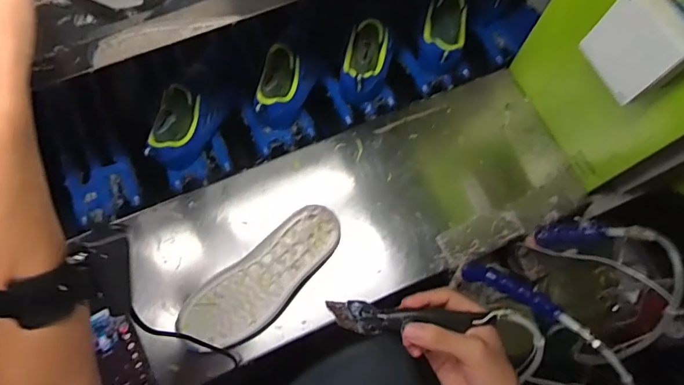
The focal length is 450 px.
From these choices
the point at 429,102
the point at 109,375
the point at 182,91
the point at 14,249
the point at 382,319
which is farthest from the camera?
the point at 429,102

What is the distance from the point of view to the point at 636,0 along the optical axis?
42.0 centimetres

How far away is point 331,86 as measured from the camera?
0.739m

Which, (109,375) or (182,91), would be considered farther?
(182,91)

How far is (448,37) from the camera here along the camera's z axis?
0.684m

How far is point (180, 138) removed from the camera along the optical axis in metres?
0.637

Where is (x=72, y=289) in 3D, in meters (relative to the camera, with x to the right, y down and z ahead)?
(-0.199, 0.071, 0.333)

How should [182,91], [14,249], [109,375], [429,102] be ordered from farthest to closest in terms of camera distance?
[429,102] > [182,91] > [109,375] > [14,249]

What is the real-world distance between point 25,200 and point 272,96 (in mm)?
386

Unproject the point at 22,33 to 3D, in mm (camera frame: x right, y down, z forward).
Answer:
(-204, -101, 288)

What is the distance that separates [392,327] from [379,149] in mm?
316

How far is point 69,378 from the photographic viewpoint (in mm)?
335

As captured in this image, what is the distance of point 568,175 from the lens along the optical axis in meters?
0.667

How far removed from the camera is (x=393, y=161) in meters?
0.655

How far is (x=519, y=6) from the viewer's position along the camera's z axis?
0.746 meters

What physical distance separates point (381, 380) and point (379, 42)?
512mm

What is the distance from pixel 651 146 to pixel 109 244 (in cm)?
56.7

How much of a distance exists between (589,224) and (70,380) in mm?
519

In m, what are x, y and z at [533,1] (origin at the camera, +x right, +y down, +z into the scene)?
(0.276, -0.275, 0.652)

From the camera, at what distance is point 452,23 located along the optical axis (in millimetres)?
690

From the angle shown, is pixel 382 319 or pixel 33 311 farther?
pixel 382 319

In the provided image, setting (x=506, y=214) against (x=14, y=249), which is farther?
(x=506, y=214)

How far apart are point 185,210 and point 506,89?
509mm
